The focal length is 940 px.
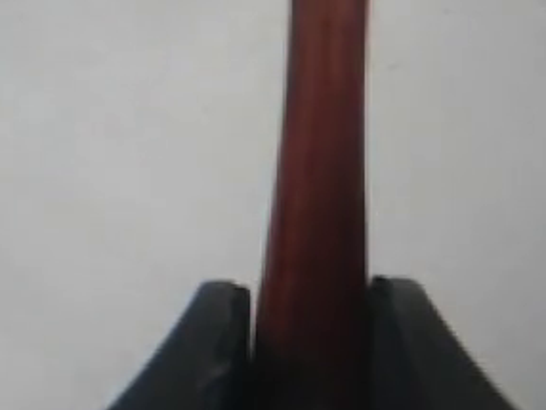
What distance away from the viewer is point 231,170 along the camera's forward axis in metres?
0.257

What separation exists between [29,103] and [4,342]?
0.230 ft

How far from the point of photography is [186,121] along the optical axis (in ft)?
0.813

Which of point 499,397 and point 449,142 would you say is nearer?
point 499,397

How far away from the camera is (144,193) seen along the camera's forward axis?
0.255 meters

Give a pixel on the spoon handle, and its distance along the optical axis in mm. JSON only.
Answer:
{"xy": [323, 63], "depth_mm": 99}

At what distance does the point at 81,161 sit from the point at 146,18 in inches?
1.65

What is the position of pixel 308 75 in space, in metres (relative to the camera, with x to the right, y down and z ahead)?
(0.004, -0.014, 0.099)

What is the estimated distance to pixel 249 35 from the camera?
0.786 ft

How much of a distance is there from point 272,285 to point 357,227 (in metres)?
0.012

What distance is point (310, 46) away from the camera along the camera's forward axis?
0.323ft

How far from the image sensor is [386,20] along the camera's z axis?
0.799 ft

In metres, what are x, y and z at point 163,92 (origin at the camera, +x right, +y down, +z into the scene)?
(-0.028, -0.029, 0.243)

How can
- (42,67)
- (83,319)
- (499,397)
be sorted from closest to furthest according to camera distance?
(499,397) < (42,67) < (83,319)

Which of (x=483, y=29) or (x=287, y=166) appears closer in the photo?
(x=287, y=166)

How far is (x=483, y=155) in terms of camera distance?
0.878ft

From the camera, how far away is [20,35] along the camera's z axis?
230mm
